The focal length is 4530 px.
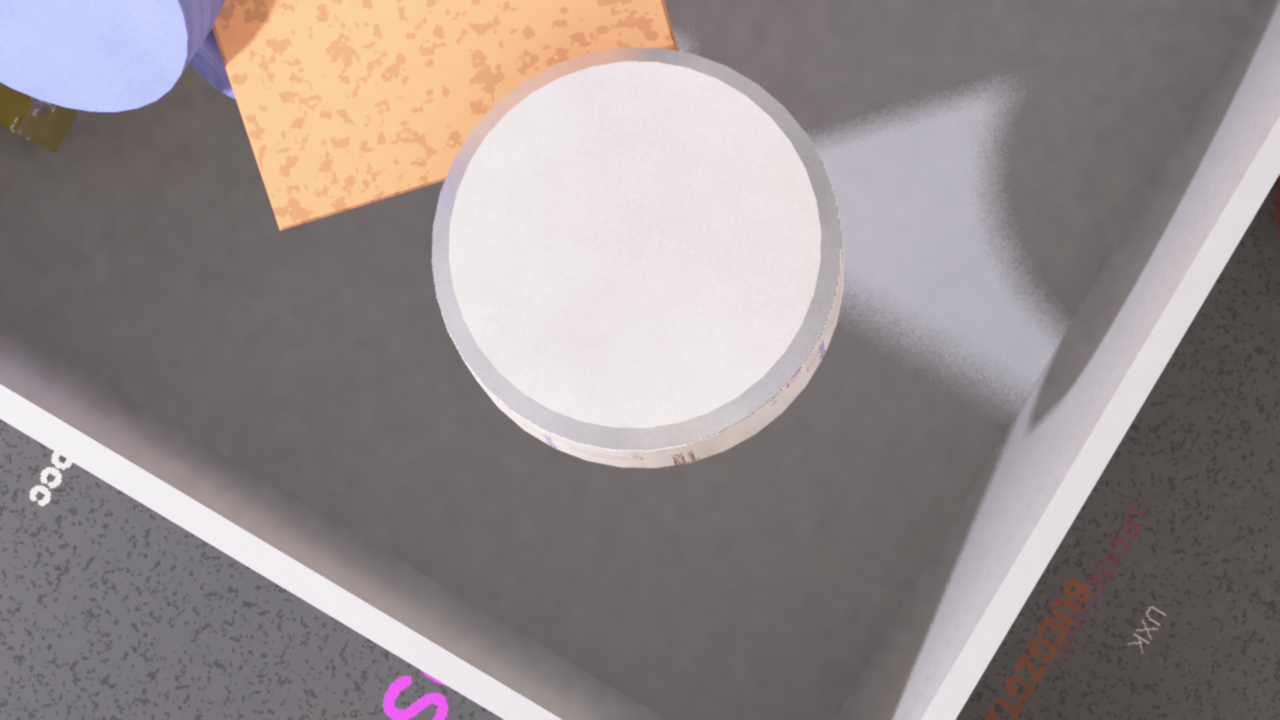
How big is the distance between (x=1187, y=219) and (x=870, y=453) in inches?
6.66

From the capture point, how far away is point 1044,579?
1118 millimetres

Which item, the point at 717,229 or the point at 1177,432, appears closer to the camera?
the point at 717,229

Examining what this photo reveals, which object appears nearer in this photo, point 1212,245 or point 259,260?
point 1212,245

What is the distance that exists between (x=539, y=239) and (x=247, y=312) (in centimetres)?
19.8

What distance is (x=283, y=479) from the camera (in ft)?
3.660

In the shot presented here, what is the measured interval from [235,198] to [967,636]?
28.6cm

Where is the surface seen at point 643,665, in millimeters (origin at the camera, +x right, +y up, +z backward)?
(1, -75, -1115)

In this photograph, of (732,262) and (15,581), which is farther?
(15,581)

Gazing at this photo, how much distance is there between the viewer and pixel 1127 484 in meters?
1.119

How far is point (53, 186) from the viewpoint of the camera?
111.7cm

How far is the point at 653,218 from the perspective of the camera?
0.933m

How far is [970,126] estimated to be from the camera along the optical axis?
1.117m

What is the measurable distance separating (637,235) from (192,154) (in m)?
0.216

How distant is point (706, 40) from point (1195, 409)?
0.151m

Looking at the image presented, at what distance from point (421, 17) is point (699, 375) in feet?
0.339

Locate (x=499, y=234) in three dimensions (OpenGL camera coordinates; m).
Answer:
(-0.029, 0.026, -0.934)

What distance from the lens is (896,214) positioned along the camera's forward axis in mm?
1117

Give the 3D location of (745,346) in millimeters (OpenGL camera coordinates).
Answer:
(22, 3, -927)

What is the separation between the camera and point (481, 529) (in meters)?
1.115

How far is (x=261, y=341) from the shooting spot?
1.116 metres
